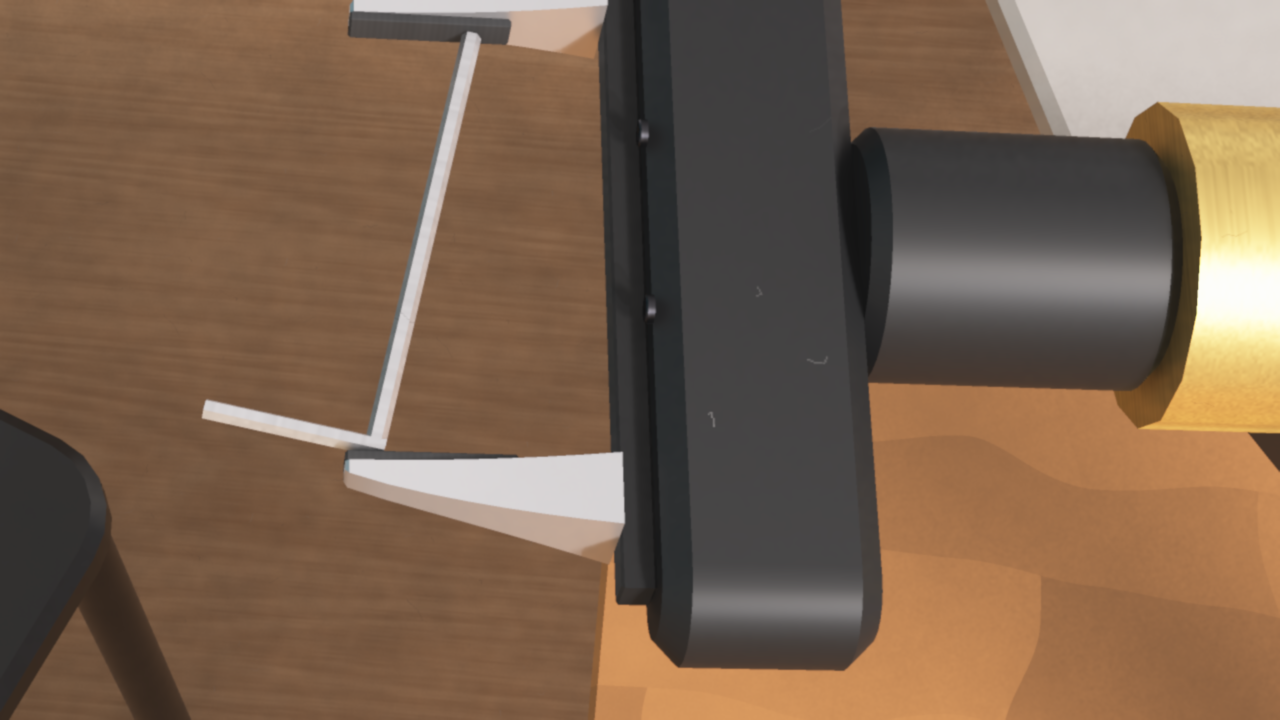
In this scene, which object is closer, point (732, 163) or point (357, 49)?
point (732, 163)

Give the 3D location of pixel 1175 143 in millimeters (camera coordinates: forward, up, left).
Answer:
(521, 38, -93)

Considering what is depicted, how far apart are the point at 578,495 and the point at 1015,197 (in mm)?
91

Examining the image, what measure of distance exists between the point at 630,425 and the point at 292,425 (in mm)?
56

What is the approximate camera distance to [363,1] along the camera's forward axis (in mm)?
530

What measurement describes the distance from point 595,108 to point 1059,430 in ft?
3.475

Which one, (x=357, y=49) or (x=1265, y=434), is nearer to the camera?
(x=1265, y=434)

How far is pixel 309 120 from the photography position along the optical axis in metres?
1.911

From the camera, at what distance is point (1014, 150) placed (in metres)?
0.518

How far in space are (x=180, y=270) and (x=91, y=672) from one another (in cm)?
26.3

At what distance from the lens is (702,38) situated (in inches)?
20.69

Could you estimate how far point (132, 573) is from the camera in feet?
5.889

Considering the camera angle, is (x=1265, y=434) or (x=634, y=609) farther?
(x=634, y=609)

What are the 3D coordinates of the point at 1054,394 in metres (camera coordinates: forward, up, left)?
(0.891, -0.010, -0.124)

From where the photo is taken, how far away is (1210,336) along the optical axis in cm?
50.9

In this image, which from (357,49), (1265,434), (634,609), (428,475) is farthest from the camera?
(357,49)

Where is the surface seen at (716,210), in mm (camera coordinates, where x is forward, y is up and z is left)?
(511, 26, -13)

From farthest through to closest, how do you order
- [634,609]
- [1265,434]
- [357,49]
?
1. [357,49]
2. [634,609]
3. [1265,434]

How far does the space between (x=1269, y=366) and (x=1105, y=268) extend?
0.034m

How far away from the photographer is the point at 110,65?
1.921 m

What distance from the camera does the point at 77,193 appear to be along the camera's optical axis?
188.7cm

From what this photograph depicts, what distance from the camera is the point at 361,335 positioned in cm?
185.6
